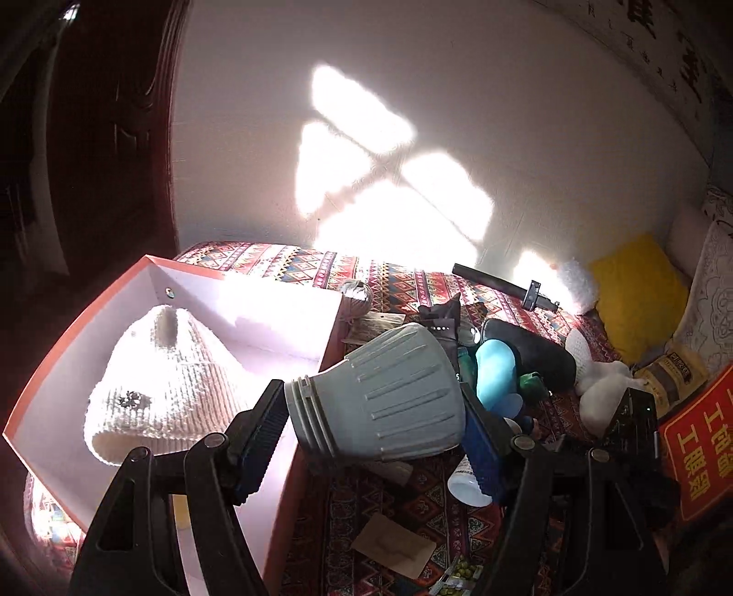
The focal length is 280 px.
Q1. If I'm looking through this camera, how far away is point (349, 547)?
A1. I'd estimate 20.8 centimeters.

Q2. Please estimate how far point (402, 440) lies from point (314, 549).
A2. They're about 22.3 centimeters apart.

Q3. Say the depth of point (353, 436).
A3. Close to 9.5 centimeters.

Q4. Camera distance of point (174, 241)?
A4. About 75.1 centimeters.

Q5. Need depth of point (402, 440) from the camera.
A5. It's roughly 9.4 centimeters from the lens.

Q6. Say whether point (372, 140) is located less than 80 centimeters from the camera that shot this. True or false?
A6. true

